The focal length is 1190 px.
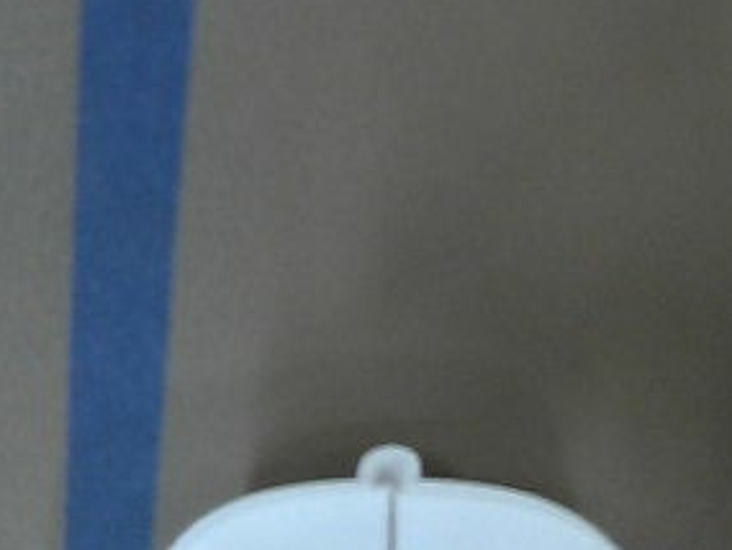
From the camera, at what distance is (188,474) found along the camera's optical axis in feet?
0.471

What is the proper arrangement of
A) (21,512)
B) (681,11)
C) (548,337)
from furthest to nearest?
(21,512)
(548,337)
(681,11)

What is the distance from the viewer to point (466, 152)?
0.379 ft

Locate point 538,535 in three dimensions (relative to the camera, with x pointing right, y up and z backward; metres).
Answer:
(0.019, -0.028, -0.130)

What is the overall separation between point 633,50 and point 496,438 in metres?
0.048

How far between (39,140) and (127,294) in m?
0.019

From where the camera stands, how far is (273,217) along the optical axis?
12.2 cm

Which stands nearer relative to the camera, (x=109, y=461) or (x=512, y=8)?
(x=512, y=8)

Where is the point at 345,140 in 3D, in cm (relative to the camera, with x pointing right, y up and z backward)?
(-0.2, 1.3, -11.6)

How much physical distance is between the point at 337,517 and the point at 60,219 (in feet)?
0.143

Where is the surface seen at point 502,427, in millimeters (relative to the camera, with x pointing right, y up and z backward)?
(15, -17, -133)

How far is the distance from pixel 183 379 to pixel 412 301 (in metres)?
0.029

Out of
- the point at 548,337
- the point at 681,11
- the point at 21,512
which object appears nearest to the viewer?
the point at 681,11

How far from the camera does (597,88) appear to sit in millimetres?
110

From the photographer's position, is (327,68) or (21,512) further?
(21,512)

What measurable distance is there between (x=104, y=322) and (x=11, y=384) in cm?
1.5

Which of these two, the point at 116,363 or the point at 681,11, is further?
the point at 116,363

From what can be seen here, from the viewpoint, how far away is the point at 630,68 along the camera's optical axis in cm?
10.9

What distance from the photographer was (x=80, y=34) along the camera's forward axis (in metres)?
0.115

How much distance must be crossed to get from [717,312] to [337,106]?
0.147 ft

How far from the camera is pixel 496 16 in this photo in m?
0.108

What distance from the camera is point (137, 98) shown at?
0.387 ft

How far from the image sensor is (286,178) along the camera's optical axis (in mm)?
119
